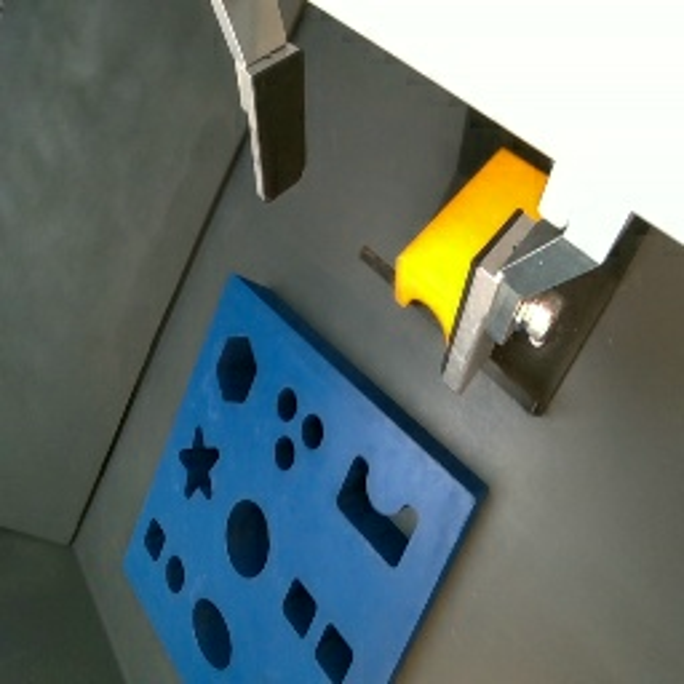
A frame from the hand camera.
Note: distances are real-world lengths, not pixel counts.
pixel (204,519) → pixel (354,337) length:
16 cm
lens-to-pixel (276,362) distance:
31 cm
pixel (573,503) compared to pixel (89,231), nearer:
pixel (573,503)
